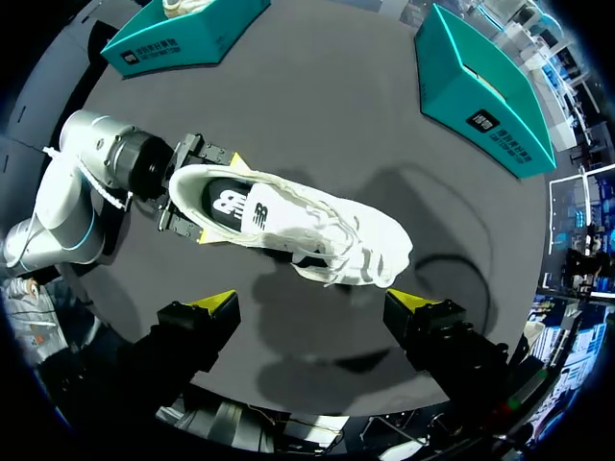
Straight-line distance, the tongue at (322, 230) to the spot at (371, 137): 19 cm.
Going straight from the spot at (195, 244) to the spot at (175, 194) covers 12 cm.
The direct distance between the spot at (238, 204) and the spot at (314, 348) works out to 24 cm.
